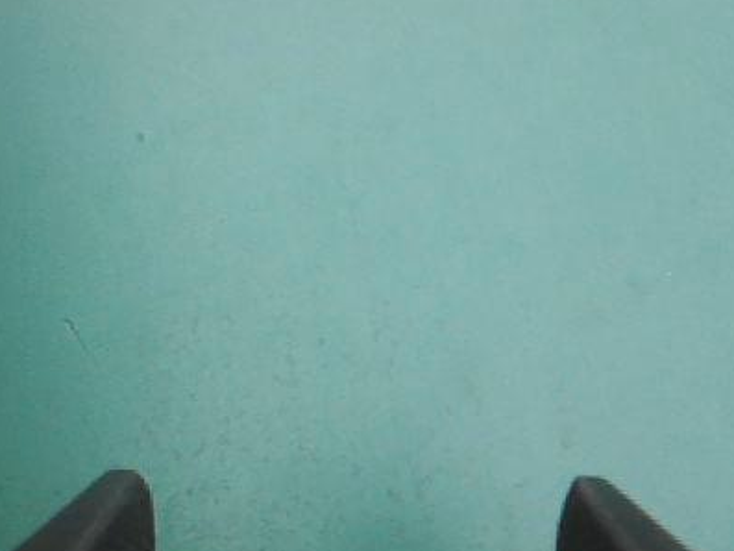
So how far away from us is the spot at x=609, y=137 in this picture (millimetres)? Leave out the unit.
402

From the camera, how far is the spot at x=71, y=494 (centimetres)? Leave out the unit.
36.1

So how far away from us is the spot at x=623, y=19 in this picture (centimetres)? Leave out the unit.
41.9

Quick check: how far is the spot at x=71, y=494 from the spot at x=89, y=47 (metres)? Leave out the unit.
0.202

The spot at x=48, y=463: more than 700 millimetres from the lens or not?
no

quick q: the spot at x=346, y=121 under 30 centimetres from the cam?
no

